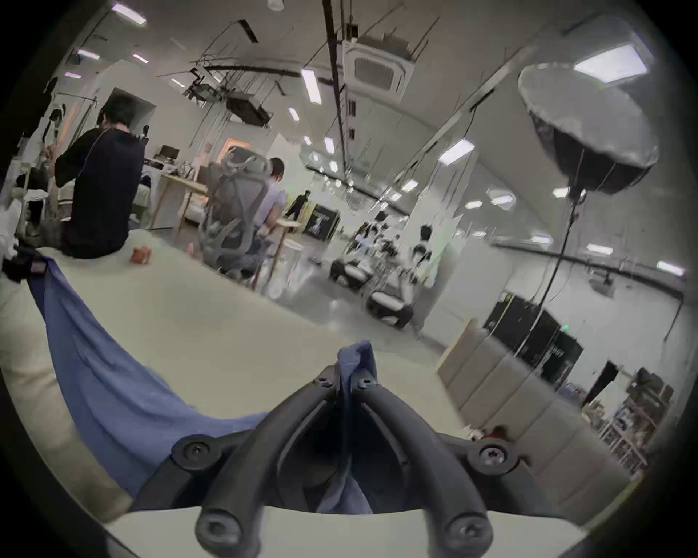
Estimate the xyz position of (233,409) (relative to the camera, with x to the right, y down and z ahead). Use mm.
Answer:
(-276, 309, 380)

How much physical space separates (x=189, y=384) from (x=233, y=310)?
0.449 metres

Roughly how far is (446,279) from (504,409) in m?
2.531

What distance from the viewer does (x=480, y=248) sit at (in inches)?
105.88

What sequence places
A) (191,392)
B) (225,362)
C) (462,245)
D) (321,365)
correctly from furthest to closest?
(462,245)
(321,365)
(225,362)
(191,392)

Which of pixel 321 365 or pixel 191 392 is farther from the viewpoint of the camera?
pixel 321 365

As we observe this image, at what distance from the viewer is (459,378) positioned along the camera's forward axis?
2.400ft

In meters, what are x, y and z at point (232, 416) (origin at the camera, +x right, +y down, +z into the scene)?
(-0.269, 0.317, 0.362)

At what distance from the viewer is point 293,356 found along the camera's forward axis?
0.699 metres

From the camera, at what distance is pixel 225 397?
1.307ft

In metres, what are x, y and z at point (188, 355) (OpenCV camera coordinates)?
(-0.449, 0.214, 0.440)

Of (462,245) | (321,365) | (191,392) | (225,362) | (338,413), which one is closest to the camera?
(338,413)

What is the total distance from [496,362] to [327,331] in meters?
0.786

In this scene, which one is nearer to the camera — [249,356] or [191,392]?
[191,392]

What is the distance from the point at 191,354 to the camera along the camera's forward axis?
0.452 meters

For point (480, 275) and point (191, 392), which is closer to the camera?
point (191, 392)

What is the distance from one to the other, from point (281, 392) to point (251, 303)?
0.529 metres

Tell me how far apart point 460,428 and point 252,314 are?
981 mm

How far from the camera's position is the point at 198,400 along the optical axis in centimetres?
34.4

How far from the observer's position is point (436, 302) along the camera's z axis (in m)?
2.879

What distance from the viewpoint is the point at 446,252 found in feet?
9.075

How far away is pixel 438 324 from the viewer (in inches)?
114.64

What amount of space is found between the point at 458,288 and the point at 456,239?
722 mm
